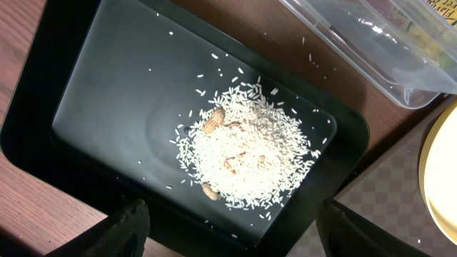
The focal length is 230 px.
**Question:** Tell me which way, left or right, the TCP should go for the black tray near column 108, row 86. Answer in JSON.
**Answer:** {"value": "left"}

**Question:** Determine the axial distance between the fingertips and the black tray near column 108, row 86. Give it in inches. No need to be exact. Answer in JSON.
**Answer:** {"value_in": 6}

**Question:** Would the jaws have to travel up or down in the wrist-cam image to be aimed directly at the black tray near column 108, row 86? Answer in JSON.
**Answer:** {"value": "up"}

